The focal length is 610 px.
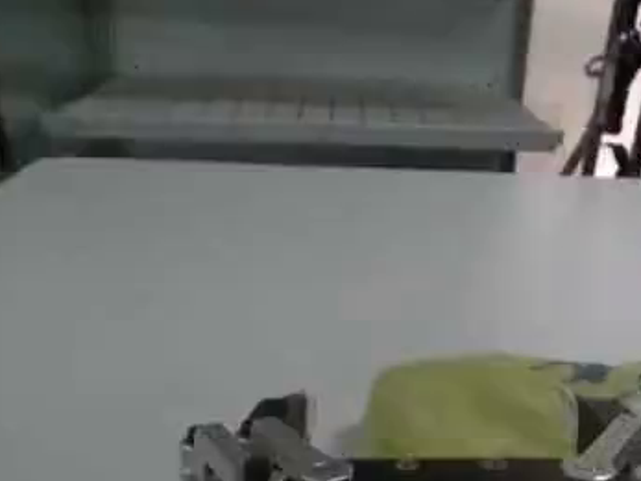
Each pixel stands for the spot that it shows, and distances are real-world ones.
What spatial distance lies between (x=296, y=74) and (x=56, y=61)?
0.481 metres

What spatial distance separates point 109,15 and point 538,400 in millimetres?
1333

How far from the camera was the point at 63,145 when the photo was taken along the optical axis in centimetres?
117.8

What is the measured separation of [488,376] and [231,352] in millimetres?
144

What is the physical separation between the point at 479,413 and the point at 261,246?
0.249 m

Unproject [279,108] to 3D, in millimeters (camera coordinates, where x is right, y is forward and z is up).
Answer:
(-71, 1176, 248)

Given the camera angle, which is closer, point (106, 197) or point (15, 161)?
point (106, 197)

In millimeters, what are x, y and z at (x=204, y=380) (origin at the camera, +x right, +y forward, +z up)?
(-59, 328, -73)

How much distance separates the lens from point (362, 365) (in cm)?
33.8

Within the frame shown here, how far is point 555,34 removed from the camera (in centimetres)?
135.8

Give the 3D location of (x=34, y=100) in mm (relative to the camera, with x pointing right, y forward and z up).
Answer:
(-470, 1090, 232)

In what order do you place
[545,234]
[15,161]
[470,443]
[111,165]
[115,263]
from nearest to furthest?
[470,443], [115,263], [545,234], [111,165], [15,161]

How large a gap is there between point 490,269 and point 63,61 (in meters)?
1.028

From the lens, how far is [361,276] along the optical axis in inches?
17.14

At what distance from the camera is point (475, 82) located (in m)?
1.396

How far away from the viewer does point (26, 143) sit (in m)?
1.062

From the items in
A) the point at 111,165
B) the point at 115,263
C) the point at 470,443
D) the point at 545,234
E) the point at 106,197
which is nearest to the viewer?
the point at 470,443

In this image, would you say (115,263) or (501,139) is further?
(501,139)

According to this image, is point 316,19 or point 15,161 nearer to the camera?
point 15,161

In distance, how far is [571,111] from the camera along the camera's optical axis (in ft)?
4.647

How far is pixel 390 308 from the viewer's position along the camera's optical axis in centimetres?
39.4

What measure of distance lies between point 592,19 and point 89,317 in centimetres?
136.6

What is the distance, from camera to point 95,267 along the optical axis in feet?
1.463
